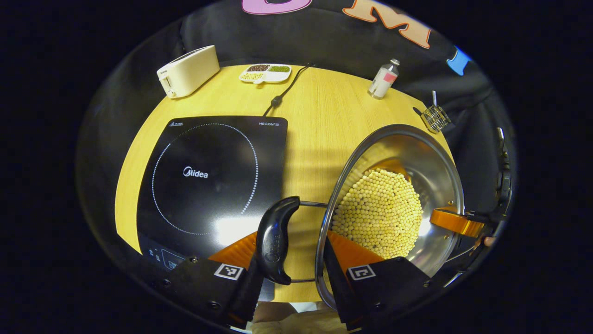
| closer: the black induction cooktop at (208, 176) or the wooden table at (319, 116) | the black induction cooktop |
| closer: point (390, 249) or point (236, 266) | point (236, 266) |
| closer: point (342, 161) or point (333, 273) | point (333, 273) |
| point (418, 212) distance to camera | 7 inches |
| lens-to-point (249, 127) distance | 7 inches |
